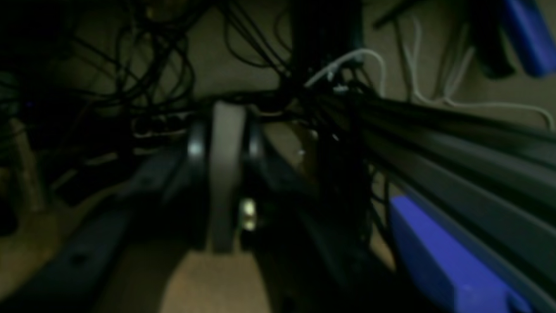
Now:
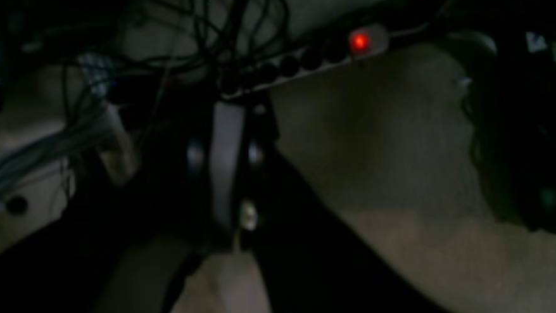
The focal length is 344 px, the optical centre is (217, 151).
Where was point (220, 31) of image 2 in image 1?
[138, 80]
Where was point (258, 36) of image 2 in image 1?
[168, 92]
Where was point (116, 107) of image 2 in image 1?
[25, 126]
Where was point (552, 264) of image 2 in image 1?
hidden
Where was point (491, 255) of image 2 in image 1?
hidden
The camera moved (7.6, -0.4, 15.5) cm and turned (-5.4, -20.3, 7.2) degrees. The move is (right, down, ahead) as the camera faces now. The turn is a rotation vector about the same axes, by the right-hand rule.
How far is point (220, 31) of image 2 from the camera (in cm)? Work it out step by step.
Same point in image 1: (138, 80)
Lens distortion: small
Corrected for the turn = (138, 80) rotated by (5.4, 20.3, -7.2) degrees = (250, 50)
Shift in x = 250 − 220 = 30 px
Pixels from centre = 250 − 217 = 33 px
Depth = (focal length × move right − pixels from centre × move ahead) / shift = (344 × 7.6 − 33 × 15.5) / 30 = (2614.4 − 511.5) / 30 = 2102.9 / 30 = 70.1 cm
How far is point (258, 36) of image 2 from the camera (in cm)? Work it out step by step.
Same point in image 1: (168, 92)
Lens distortion: small
Corrected for the turn = (168, 92) rotated by (5.4, 20.3, -7.2) degrees = (282, 56)
Shift in x = 282 − 258 = 24 px
Pixels from centre = 282 − 217 = 65 px
Depth = (focal length × move right − pixels from centre × move ahead) / shift = (344 × 7.6 − 65 × 15.5) / 24 = (2614.4 − 1007.5) / 24 = 1606.9 / 24 = 67.0 cm
